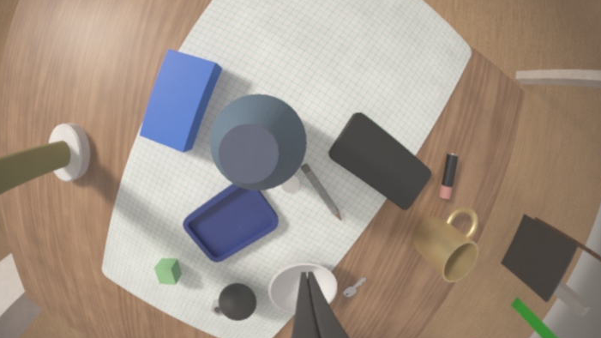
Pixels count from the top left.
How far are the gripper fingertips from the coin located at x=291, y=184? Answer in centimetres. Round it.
19 centimetres.
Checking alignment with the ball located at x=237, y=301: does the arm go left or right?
Left.
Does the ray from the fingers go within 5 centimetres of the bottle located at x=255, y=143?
No.
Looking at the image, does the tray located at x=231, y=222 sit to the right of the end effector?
No.
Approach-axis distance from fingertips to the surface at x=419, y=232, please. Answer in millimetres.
191 millimetres.
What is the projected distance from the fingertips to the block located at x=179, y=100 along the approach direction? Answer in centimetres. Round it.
15 centimetres.
